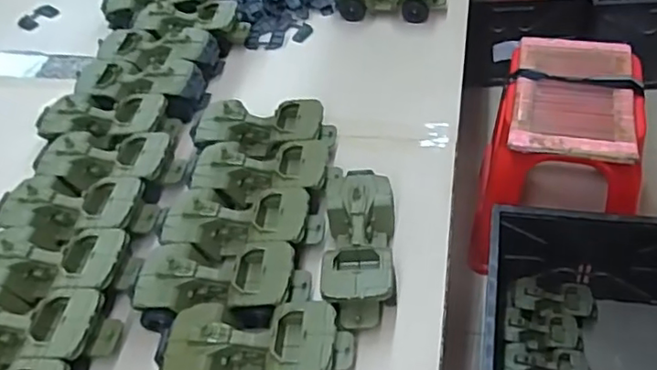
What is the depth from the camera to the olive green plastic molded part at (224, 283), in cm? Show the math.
Edges: (133, 293), (295, 259)
True size across the view ≈ 19.0 cm
Apparent size = √((295 - 133)² + (293 - 259)²) = 166 px
Focal length ≈ 610 px
Depth = focal length · true size / apparent size = 610 · 19.0 / 166 = 69.8 cm
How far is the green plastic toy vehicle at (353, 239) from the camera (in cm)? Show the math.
Edges: (358, 170), (357, 330)
True size across the view ≈ 19.1 cm
Apparent size = √((358 - 357)² + (330 - 170)²) = 160 px
Depth = focal length · true size / apparent size = 610 · 19.1 / 160 = 72.8 cm
